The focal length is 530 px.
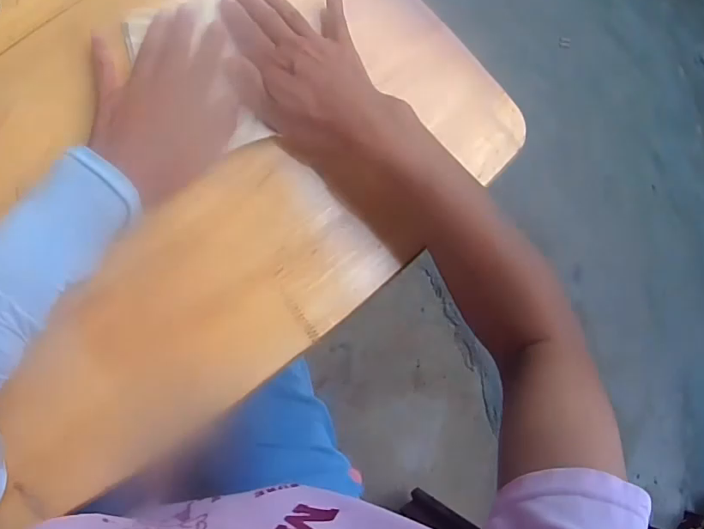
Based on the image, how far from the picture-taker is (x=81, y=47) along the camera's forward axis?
1.162 ft

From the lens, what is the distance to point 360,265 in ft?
1.28

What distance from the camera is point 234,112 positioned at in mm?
363

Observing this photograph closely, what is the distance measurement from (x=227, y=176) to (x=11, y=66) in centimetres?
20.9

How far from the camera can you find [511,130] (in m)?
0.45

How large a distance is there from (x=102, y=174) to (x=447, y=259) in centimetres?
24.4

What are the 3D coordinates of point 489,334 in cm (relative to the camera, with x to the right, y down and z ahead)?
(10.4, 5.1, 37.7)

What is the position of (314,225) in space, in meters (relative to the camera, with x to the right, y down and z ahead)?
(-0.027, -0.028, 0.379)

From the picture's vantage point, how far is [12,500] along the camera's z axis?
0.986 ft

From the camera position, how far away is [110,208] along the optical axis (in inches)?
11.96

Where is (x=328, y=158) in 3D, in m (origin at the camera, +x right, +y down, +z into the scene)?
(-0.016, -0.074, 0.367)

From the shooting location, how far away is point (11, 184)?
13.02 inches

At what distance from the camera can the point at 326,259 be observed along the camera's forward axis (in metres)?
0.38

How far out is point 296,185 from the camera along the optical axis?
375 mm
